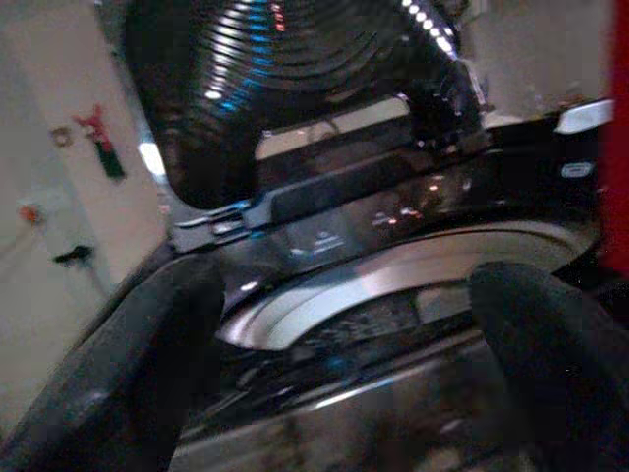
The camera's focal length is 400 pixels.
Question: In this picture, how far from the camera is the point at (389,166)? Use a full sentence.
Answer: The camera sees the point at (389,166) at a depth of 55.8 cm.

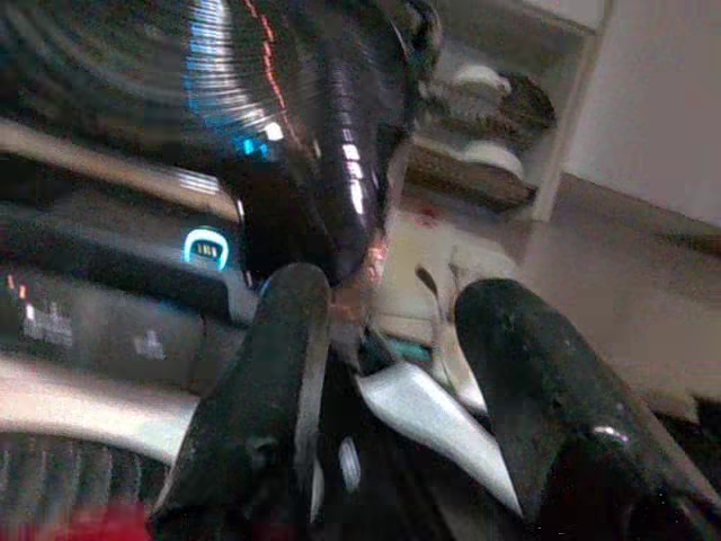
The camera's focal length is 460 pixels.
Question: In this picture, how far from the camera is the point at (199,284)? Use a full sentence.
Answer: The camera sees the point at (199,284) at a depth of 39.9 cm.

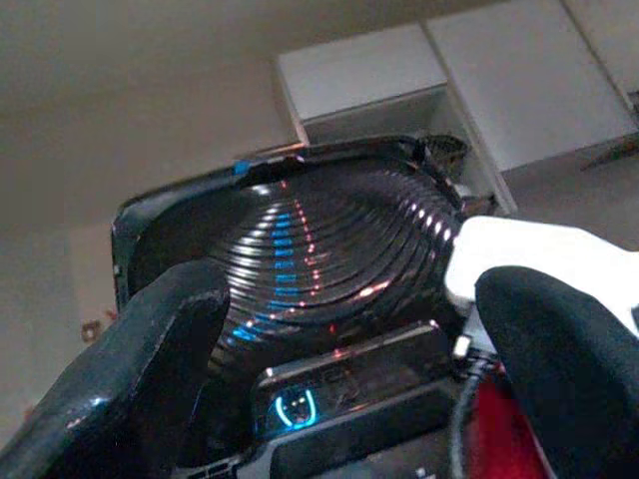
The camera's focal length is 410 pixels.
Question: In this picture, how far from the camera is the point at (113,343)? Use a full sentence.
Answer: The camera sees the point at (113,343) at a depth of 6.4 cm.

